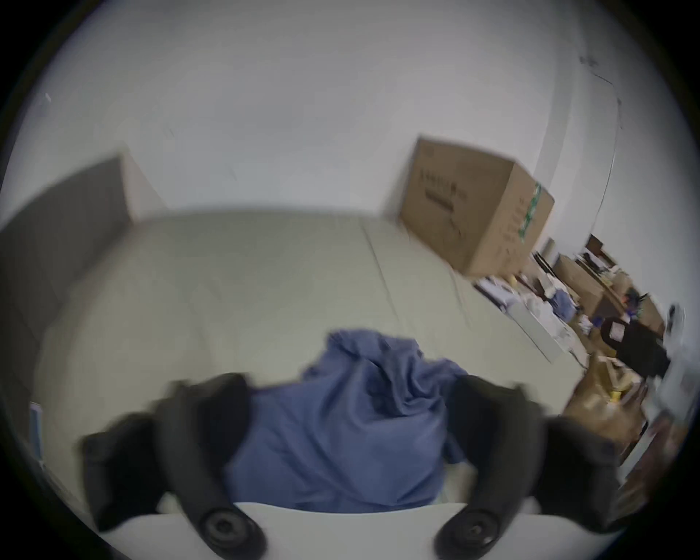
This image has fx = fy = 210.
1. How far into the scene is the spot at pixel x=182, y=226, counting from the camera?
65.8 cm
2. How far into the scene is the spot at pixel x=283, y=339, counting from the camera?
38.0 cm
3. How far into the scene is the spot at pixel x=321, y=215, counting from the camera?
97.2 cm
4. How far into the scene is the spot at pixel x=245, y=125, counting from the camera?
65.7 cm
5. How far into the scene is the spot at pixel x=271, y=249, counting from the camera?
63.4 cm
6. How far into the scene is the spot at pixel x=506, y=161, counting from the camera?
50.6 cm
